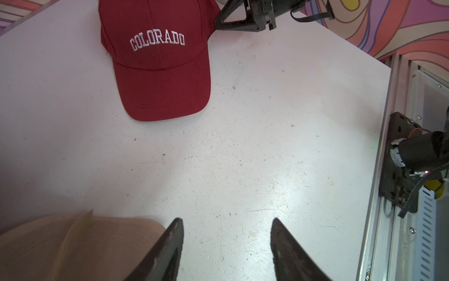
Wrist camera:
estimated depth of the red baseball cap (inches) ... 9.5
